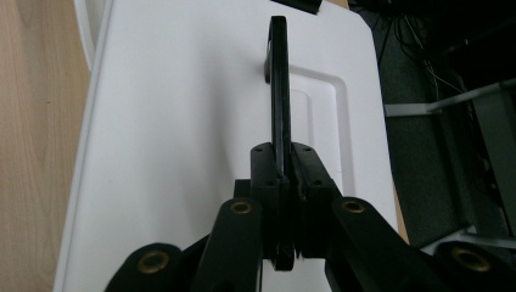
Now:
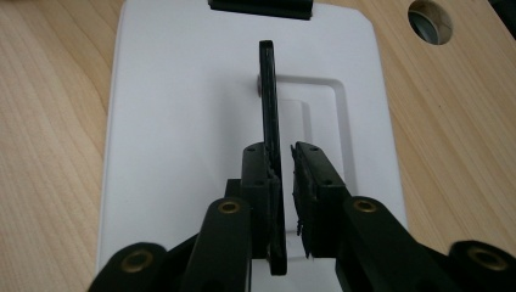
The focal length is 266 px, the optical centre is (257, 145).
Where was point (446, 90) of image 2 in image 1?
hidden
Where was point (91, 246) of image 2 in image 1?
hidden
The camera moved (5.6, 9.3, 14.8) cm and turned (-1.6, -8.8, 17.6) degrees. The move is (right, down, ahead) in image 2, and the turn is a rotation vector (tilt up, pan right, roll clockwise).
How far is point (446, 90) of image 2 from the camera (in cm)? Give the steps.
Same point in image 1: hidden, so can't triangulate
Depth by eye ~ 23.5 cm
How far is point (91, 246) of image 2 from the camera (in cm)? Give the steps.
Same point in image 1: hidden, so can't triangulate
Depth by eye ~ 14.9 cm
